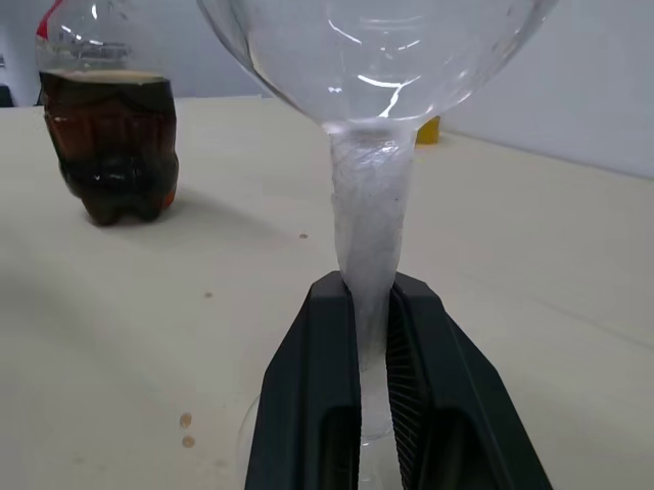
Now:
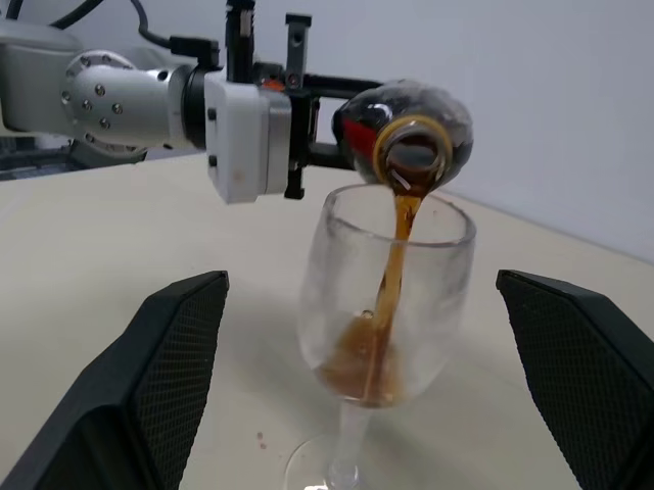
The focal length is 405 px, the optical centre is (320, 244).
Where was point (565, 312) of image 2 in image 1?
on the gripper
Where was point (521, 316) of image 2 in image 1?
on the gripper
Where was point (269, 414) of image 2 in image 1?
[223, 396]
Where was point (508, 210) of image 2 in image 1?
[559, 145]
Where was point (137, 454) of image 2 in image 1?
on the gripper
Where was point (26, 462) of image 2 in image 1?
on the gripper
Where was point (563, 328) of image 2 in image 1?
on the gripper
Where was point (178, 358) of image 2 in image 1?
on the gripper
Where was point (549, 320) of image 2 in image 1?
on the gripper
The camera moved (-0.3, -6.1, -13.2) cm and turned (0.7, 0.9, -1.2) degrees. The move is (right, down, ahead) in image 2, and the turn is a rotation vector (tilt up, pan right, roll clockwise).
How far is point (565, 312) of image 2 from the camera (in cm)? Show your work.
Same point in image 1: it moves with the camera, so can't triangulate
Depth ≈ 7.6 cm
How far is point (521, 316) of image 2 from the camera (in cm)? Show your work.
Same point in image 1: it moves with the camera, so can't triangulate
Depth ≈ 9.3 cm
